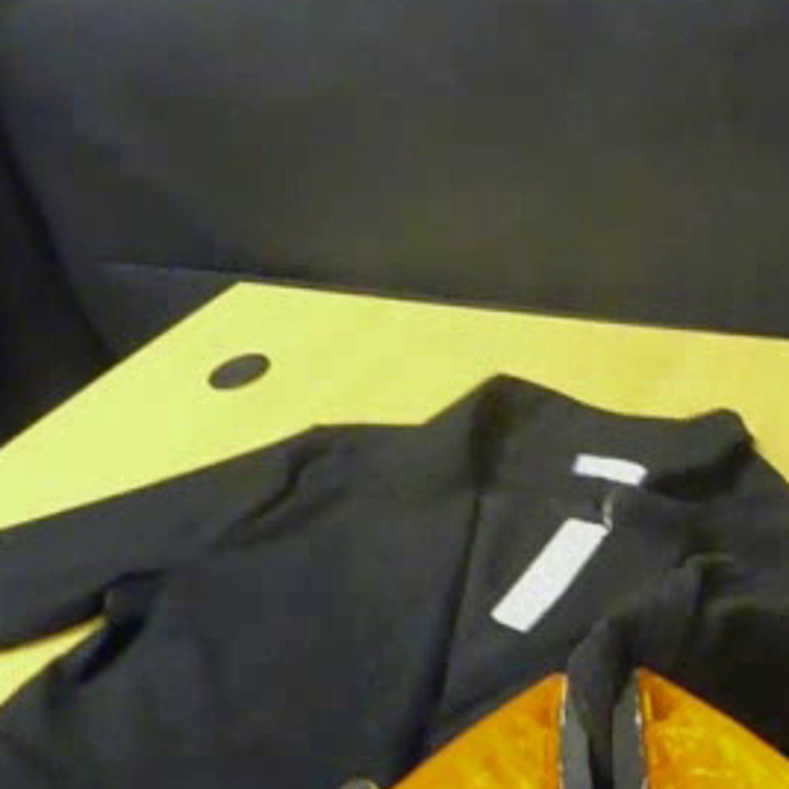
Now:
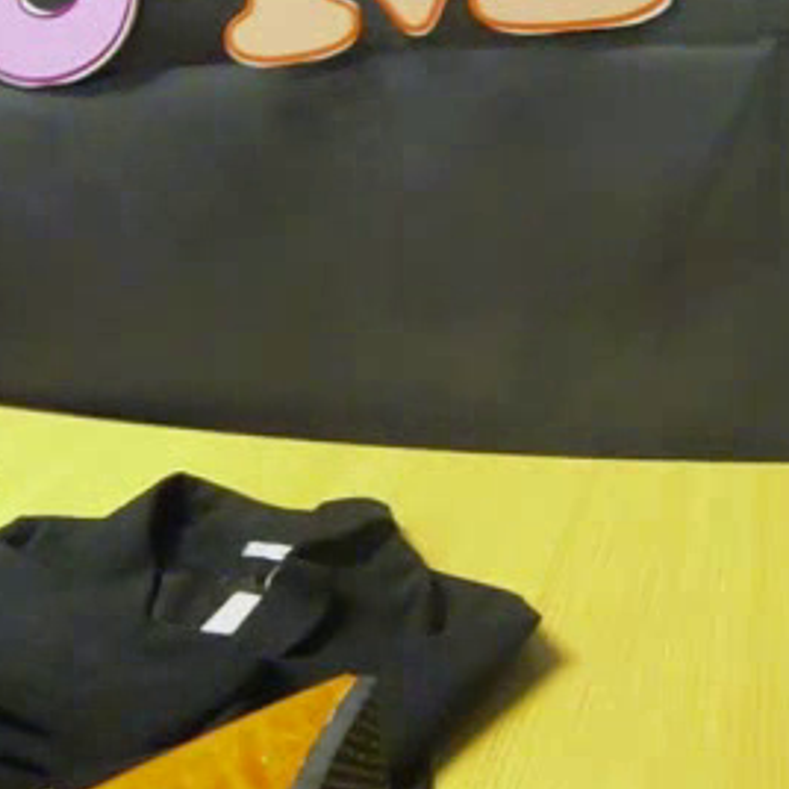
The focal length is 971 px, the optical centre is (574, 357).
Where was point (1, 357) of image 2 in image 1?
[287, 235]
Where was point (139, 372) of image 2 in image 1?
[445, 251]
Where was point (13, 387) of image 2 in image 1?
[301, 265]
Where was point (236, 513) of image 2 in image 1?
[565, 419]
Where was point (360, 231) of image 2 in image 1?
[703, 98]
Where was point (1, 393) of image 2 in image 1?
[287, 271]
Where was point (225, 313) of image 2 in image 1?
[545, 188]
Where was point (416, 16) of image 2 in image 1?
out of view
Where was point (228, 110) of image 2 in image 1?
out of view
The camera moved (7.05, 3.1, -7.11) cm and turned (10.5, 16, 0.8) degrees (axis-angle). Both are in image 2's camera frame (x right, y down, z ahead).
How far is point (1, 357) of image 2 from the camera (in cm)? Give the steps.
In image 1: (287, 235)
Lens distortion: too large to triangulate
Depth by eye ≈ 88.3 cm
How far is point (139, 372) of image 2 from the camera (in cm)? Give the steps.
In image 1: (445, 251)
Lens distortion: too large to triangulate
Depth by eye ≈ 84.9 cm
